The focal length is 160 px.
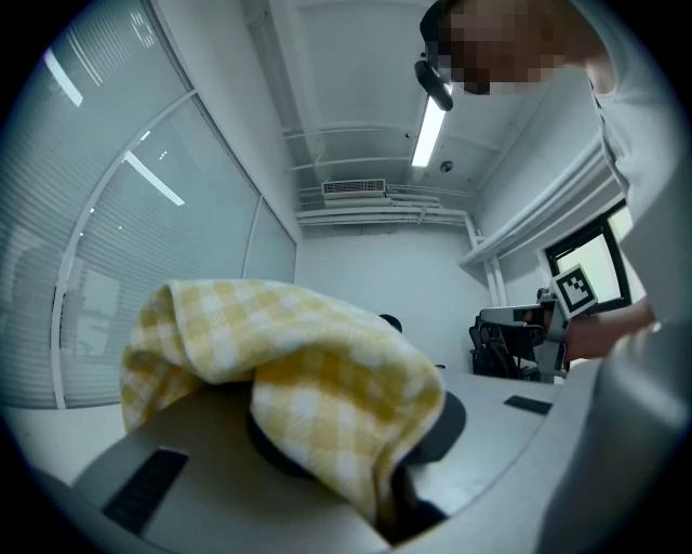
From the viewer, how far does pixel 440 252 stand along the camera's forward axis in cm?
265.5

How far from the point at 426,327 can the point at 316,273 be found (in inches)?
75.44

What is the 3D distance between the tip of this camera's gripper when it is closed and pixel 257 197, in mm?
1820

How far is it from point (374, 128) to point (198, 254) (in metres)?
2.44

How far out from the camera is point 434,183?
2508mm

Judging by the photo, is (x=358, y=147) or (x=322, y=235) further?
(x=322, y=235)

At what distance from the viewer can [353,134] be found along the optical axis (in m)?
1.88

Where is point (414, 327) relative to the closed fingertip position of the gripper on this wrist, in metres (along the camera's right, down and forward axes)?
(0.984, 0.717, 2.157)

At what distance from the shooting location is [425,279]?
250.6 centimetres

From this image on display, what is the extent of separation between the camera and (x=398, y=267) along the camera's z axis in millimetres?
2606

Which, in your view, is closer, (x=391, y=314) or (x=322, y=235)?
(x=391, y=314)

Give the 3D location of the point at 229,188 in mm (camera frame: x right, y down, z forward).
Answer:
(-924, -681, 1028)

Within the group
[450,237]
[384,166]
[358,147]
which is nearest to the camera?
[358,147]

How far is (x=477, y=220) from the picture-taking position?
2.37 meters

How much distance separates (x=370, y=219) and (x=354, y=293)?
122.5cm

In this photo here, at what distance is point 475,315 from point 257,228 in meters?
3.26

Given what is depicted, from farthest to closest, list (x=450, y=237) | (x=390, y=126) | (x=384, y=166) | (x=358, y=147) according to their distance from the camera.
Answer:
(x=450, y=237) → (x=384, y=166) → (x=358, y=147) → (x=390, y=126)

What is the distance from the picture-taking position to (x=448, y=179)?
2372 mm

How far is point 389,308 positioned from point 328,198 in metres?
1.92

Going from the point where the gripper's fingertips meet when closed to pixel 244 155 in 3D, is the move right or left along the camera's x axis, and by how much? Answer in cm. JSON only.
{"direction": "left", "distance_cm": 94.5}

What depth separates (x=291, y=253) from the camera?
7.577ft

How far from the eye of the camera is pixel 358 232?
2902 mm

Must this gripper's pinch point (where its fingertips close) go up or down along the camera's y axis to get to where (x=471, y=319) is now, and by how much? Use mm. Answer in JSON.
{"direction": "down", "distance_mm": 660}

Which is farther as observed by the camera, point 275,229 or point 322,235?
point 322,235

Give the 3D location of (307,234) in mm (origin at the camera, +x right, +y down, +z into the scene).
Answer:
(-748, -771, 2943)

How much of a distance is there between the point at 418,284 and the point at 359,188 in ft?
5.61

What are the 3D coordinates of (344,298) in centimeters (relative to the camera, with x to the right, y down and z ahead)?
(-5.2, 34.4, 246.5)
